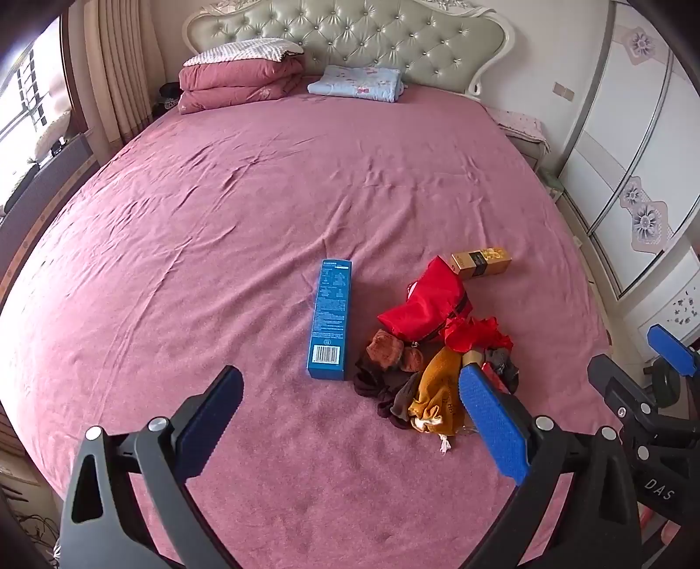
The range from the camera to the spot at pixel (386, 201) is 22.4 in.
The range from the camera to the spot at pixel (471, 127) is 37.3 in.
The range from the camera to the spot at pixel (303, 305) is 16.4 in.
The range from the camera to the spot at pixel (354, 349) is 15.0 in.
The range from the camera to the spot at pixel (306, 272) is 17.8 in.
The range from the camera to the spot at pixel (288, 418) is 12.5 in.
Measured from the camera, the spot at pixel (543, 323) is 16.3 in away.
